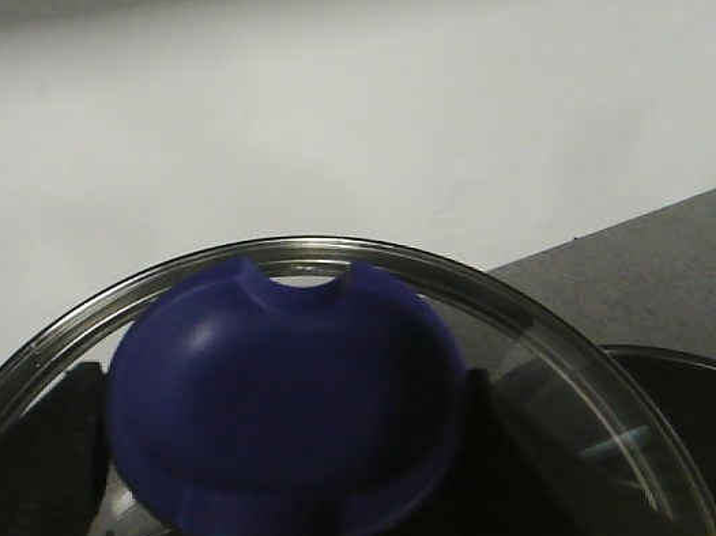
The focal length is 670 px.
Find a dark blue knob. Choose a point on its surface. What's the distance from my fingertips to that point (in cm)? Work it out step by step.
Where the fingertips would meet: at (278, 414), depth ~ 11.6 cm
Dark blue knob: at (285, 416), depth ~ 11.5 cm
Ahead = object depth - fingertip depth = 11.5 - 11.6 = -0.1 cm
Right of the fingertips ~ 0.1 cm
Down from the fingertips ~ 0.0 cm
Distance = sqrt(ahead**2 + right**2 + down**2) = sqrt((-0.1)**2 + 0.1**2 + 0.0**2) = 0.1 cm
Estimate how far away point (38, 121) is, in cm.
32.8
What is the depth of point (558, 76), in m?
0.476
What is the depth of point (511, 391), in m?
0.179
